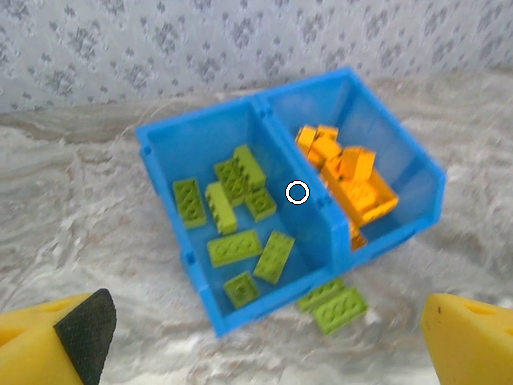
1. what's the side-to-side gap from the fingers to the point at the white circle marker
About 0.039 meters to the right.
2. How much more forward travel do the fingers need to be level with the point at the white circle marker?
About 0.258 meters.
